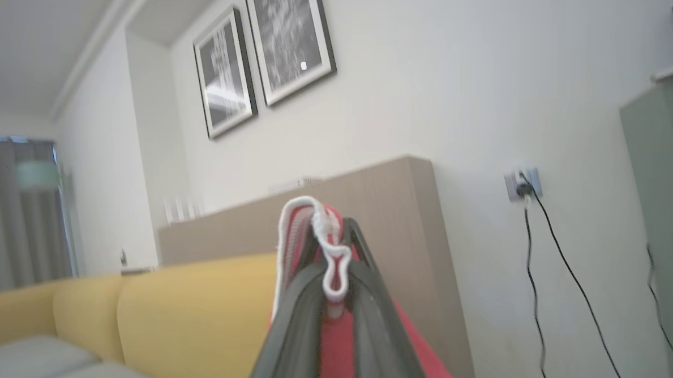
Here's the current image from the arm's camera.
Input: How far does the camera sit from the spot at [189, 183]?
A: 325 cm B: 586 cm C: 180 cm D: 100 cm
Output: C
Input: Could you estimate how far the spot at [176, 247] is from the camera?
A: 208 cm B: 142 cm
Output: B
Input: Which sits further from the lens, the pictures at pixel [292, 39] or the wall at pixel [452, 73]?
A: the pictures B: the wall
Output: A
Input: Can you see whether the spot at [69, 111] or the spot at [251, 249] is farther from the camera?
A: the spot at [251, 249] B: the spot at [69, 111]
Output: B
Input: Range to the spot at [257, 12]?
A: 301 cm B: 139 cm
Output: B
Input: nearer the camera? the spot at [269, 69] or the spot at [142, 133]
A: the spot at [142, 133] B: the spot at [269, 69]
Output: B
